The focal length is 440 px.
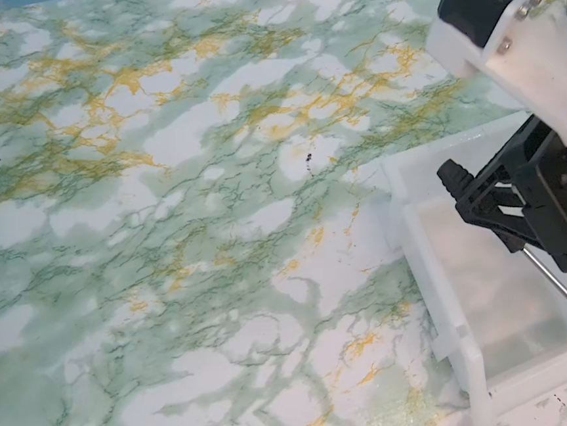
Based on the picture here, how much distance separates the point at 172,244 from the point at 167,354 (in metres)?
0.085

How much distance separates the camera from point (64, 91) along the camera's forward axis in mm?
469

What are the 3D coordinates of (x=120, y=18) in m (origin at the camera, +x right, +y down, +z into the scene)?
(-0.162, -0.188, 0.500)

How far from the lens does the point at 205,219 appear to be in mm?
396

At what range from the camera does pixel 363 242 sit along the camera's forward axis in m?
0.370

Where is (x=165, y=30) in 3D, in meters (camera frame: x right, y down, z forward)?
(-0.115, -0.175, 0.487)

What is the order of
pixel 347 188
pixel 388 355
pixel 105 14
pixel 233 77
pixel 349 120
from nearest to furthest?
pixel 388 355, pixel 347 188, pixel 349 120, pixel 233 77, pixel 105 14

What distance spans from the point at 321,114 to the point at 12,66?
0.308m

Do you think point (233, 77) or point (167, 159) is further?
point (233, 77)

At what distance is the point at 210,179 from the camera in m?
0.412

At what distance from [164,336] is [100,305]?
2.31 inches

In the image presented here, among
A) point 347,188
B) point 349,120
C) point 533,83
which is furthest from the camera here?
point 349,120

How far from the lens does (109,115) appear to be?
1.481 feet

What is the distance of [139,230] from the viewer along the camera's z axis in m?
0.400

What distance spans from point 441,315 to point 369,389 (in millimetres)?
88

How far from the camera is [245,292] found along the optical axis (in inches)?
14.42

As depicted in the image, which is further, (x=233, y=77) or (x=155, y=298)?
(x=233, y=77)

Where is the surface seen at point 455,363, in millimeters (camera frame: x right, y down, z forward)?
(115, 93, 274)

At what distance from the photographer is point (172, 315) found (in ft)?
1.203

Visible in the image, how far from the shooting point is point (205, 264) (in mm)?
380

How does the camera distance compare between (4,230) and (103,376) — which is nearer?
(103,376)

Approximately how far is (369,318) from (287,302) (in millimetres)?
68

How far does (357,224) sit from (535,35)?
0.209m
